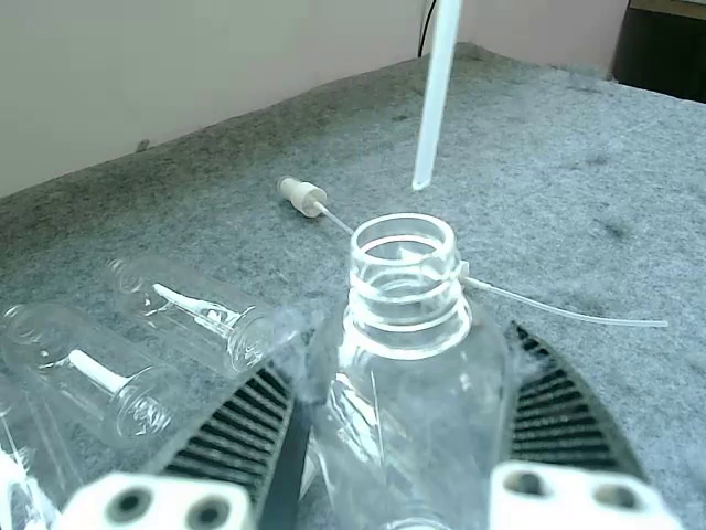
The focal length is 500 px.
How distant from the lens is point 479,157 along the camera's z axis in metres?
0.49

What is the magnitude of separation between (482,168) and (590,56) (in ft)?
2.60

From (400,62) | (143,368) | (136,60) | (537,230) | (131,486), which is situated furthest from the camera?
(400,62)

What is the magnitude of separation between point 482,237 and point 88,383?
0.27 metres

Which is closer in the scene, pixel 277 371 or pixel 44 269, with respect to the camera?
pixel 277 371

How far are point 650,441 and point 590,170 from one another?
29.4 centimetres

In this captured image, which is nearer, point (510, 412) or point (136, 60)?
point (510, 412)

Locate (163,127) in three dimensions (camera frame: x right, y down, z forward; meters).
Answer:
(-0.183, -0.131, 0.486)

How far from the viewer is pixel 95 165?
0.49 m

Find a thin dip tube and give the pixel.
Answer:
(436, 93)

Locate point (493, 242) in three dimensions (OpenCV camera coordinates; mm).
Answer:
(104, -14, 365)

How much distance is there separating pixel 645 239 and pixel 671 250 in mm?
18

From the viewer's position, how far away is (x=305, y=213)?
1.299ft

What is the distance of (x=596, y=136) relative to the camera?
527 mm

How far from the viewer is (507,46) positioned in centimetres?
83.8

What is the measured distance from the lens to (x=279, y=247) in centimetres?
37.4

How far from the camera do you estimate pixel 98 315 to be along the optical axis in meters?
0.31

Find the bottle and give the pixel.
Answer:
(403, 330)

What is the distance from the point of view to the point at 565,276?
333 millimetres
